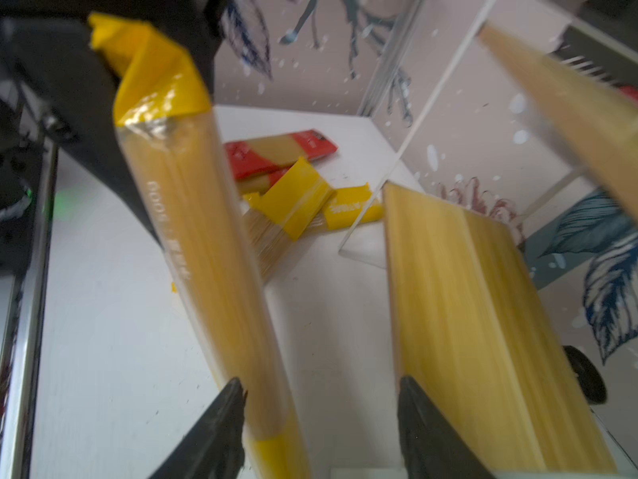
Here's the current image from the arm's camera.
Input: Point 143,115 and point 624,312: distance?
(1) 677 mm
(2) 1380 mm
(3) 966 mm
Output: 1
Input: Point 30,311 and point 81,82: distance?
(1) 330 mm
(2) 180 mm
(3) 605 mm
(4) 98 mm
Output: 1
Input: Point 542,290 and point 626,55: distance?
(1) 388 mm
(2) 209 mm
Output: 1
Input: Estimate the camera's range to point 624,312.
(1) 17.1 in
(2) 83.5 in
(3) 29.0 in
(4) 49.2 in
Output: 1
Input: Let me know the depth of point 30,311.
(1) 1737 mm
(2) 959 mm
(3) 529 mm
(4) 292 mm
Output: 4
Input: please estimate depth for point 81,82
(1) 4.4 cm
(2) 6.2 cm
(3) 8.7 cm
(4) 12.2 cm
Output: 3
